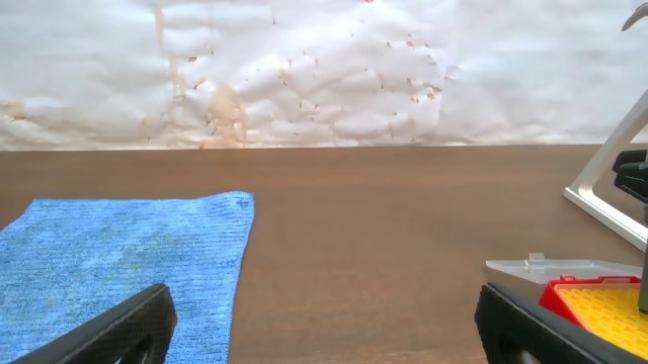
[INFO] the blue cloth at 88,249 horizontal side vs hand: left
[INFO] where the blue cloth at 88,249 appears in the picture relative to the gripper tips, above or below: above
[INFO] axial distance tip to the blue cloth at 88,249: 8 inches
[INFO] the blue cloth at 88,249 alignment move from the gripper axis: left 11 inches, down 6 inches
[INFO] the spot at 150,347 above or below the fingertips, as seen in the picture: below
